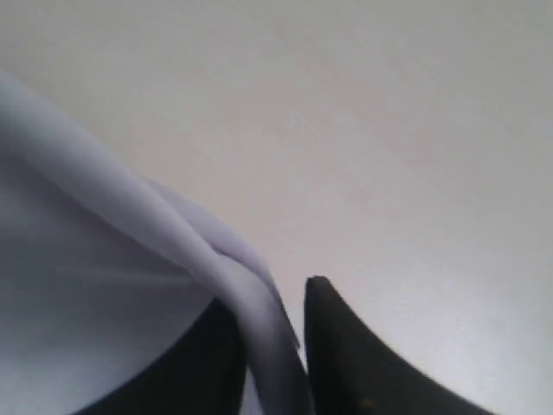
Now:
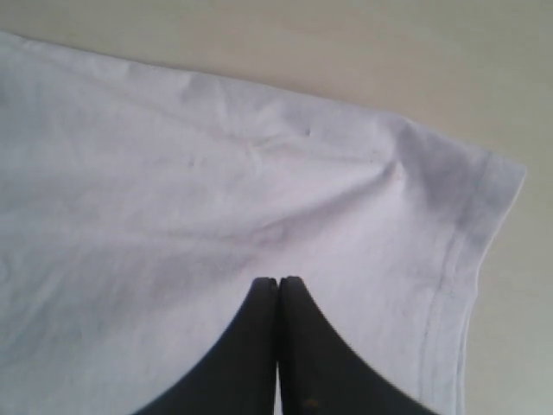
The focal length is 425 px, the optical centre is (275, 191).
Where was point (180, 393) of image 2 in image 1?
on the gripper
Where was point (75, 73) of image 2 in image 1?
out of view
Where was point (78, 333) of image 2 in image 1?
out of view
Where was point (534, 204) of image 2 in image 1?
[417, 162]
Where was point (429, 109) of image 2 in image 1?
[317, 15]
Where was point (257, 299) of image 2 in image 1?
on the gripper
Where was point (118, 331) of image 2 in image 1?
out of view
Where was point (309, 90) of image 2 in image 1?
out of view
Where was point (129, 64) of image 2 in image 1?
out of view
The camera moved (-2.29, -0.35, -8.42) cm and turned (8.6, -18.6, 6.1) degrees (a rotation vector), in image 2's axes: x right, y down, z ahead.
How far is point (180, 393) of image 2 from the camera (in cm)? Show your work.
In image 1: it moves with the camera, so can't triangulate
Estimated depth ≈ 6.6 cm
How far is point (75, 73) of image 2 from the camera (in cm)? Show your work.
In image 1: out of view, so can't triangulate
Estimated depth ≈ 23.2 cm
